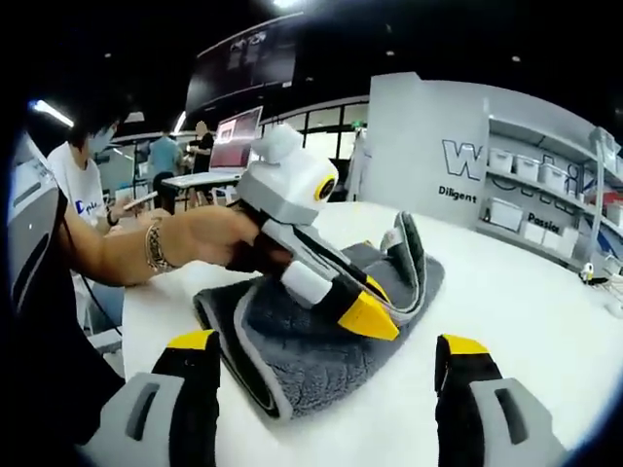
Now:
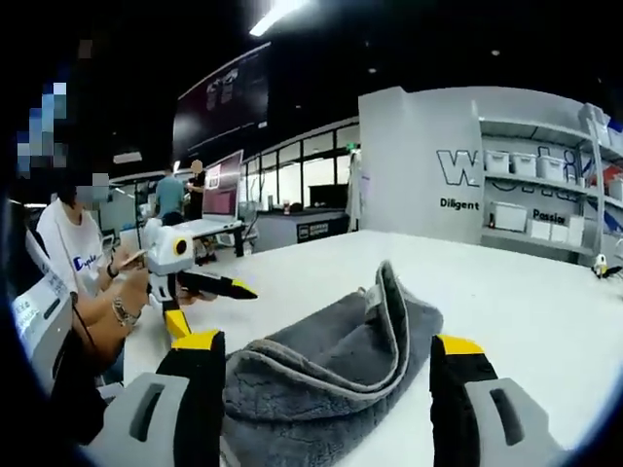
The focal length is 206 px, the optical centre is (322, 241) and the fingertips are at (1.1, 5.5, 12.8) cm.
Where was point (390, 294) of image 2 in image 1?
[409, 237]
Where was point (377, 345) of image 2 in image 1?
[396, 278]
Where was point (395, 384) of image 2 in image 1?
[415, 313]
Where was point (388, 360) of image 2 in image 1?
[409, 291]
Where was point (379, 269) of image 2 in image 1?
[399, 215]
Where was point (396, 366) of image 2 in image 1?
[417, 297]
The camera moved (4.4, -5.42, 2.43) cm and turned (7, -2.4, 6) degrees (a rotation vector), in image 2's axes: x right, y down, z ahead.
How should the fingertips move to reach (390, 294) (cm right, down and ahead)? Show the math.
In image 1: (409, 237)
Lens distortion: too large to triangulate
Depth by eye ≈ 24.0 cm
Right of the camera ≈ 8.5 cm
Down from the camera ≈ 6.5 cm
From the fingertips = (right, down, depth) − fingertips = (8.5, 6.5, 24.0) − (1.1, 5.5, 12.8) = (7.4, 1.0, 11.2) cm
Is that point where the fingertips would close? no
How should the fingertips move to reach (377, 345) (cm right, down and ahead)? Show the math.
In image 1: (396, 278)
Lens distortion: too large to triangulate
Depth by eye ≈ 20.4 cm
Right of the camera ≈ 6.1 cm
Down from the camera ≈ 11.7 cm
From the fingertips = (right, down, depth) − fingertips = (6.1, 11.7, 20.4) − (1.1, 5.5, 12.8) = (5.0, 6.2, 7.6) cm
Is that point where the fingertips would close? no
